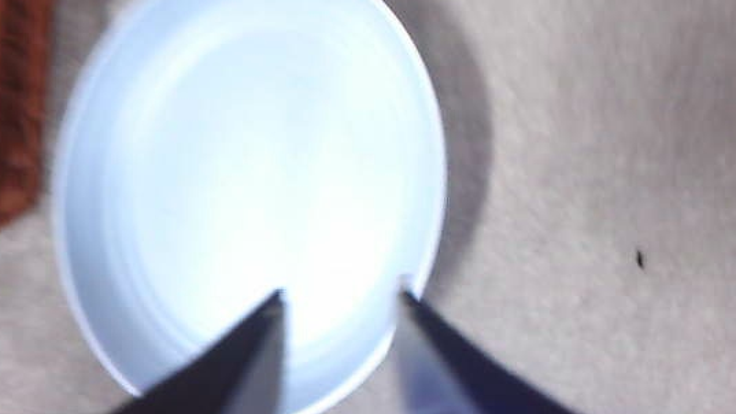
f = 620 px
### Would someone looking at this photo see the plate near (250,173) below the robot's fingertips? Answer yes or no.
no

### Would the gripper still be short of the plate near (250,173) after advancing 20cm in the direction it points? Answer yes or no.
no

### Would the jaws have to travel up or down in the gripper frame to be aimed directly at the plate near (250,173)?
down

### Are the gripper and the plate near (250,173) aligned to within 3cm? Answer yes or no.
no

